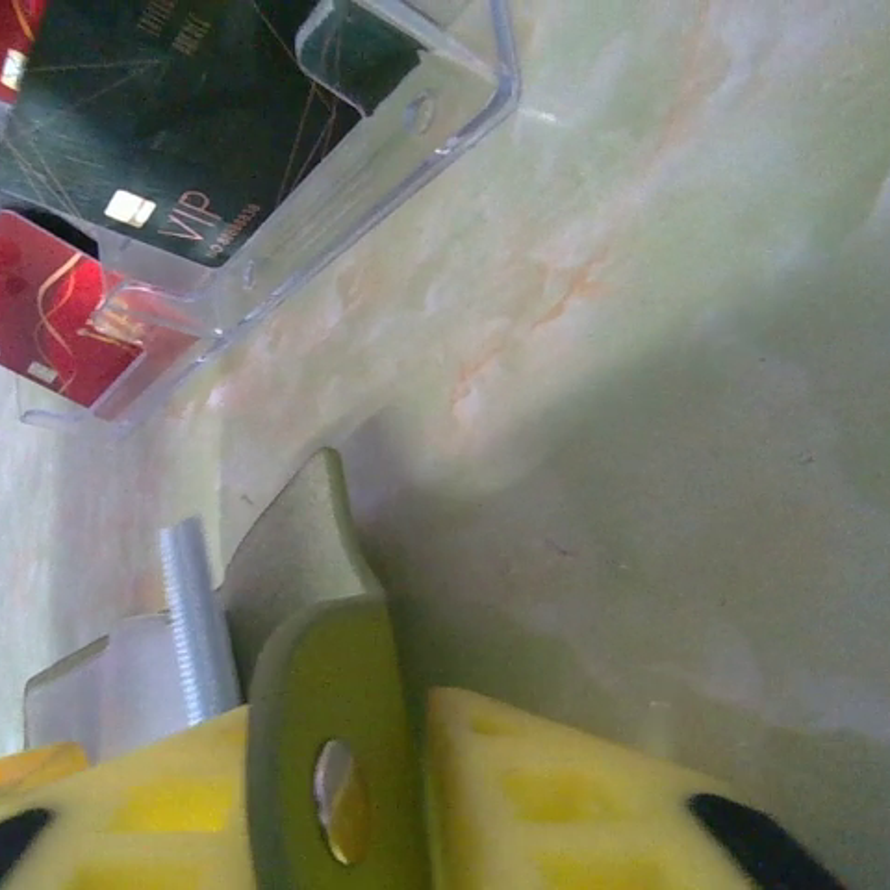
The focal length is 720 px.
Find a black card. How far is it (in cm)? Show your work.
Location: (167, 121)
Endpoints: (31, 60), (323, 157)
Apparent size = √((323 - 31)² + (157 - 60)²) = 308 px
True size ≈ 5.4 cm
Distance = focal length · true size / apparent size = 720 · 5.4 / 308 = 12.6 cm
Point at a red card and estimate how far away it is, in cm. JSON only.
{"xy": [39, 288], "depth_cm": 18.9}
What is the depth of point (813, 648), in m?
0.069
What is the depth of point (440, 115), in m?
0.118
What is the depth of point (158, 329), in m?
0.186
